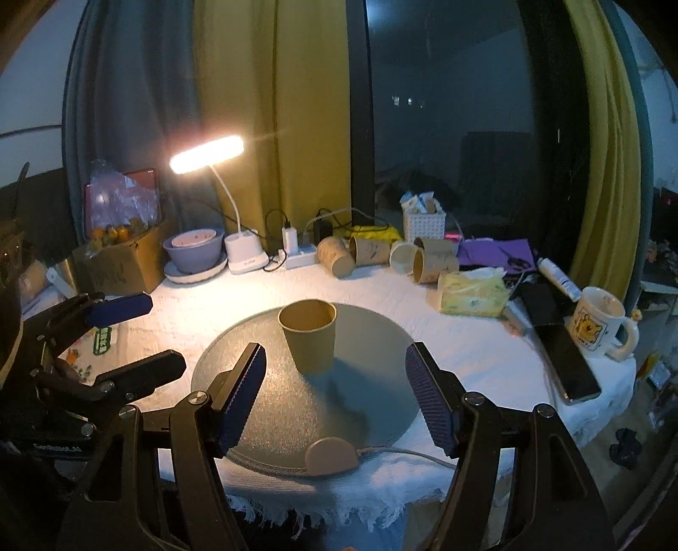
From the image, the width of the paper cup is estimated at 58mm.
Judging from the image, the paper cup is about 96mm long.
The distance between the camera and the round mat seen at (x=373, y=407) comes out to 268mm.
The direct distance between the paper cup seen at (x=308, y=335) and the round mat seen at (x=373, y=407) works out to 110mm.
